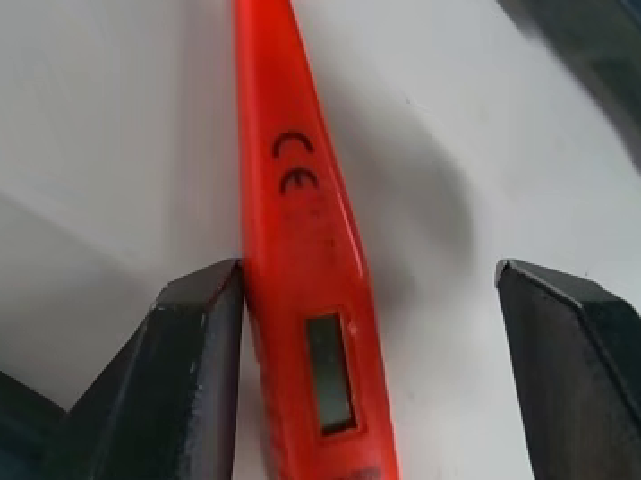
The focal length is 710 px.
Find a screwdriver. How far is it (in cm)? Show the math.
Position in the image: (307, 273)
Edges: (244, 245), (354, 228)
Size in the image = √((354 − 244)² + (245 − 228)²) = 111 px
True size ≈ 1.6 cm
Distance from the camera = focal length × true size / size in the image = 710 × 1.6 / 111 = 10.2 cm
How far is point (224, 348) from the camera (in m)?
0.089
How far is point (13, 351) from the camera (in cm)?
10.2
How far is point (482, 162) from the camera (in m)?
0.113
